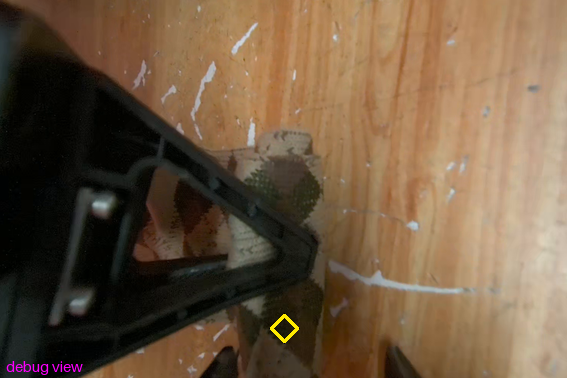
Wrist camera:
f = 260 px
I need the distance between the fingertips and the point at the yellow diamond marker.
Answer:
0.013 meters
